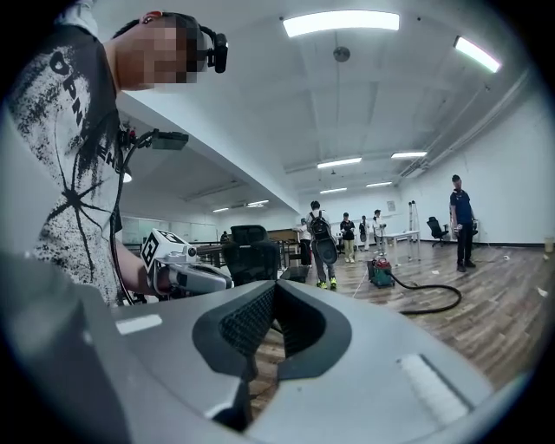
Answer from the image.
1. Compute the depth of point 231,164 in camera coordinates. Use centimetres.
I'd estimate 187.8 cm.
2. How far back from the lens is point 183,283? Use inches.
Roughly 6.2 in from the viewpoint.
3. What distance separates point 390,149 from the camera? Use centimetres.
Maybe 346.4 cm.
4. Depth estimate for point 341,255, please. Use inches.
That's 191.1 in.
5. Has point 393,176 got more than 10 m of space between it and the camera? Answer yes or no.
No.
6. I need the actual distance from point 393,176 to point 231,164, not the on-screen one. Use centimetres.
Looks like 665.7 cm.
